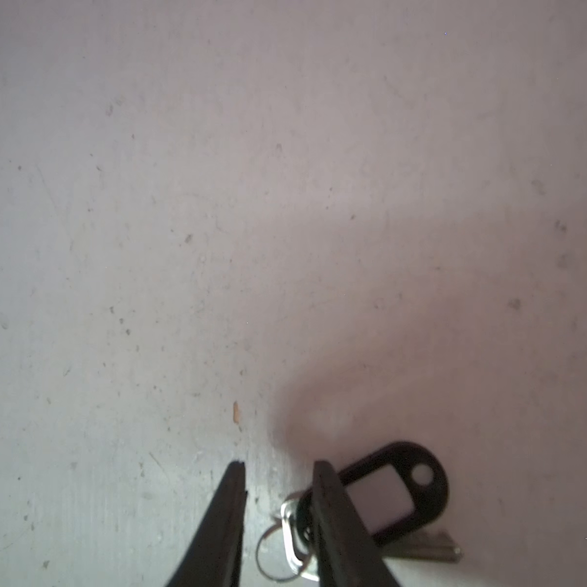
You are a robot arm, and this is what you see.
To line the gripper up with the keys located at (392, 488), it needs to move 0.035m to the right.
